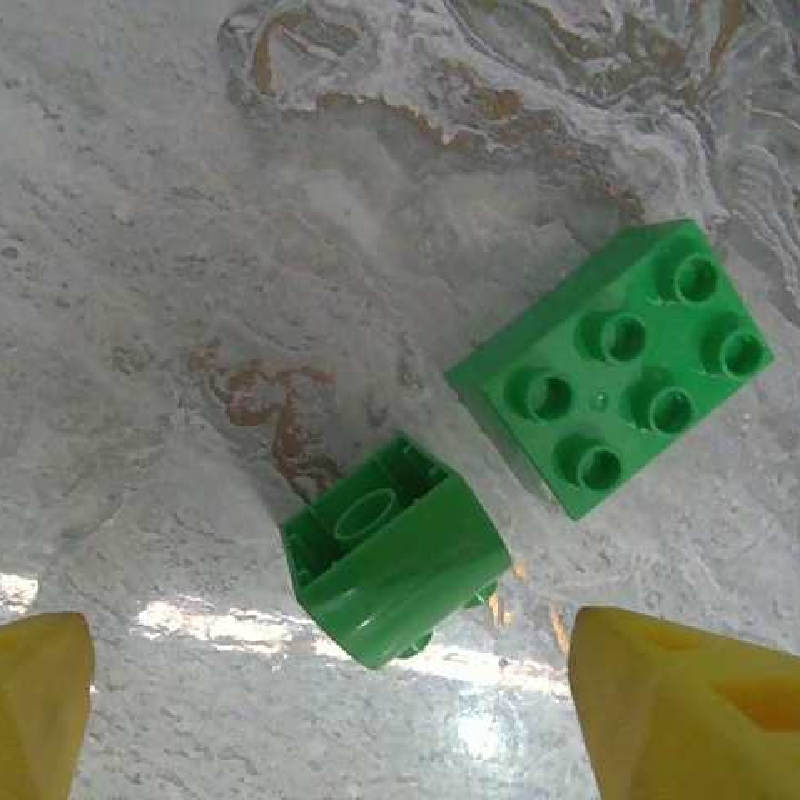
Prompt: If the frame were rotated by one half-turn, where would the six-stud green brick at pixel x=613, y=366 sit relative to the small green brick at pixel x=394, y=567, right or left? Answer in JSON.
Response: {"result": "left"}

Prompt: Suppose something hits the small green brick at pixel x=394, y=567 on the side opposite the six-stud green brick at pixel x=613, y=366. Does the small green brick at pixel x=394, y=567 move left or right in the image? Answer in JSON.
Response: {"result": "right"}

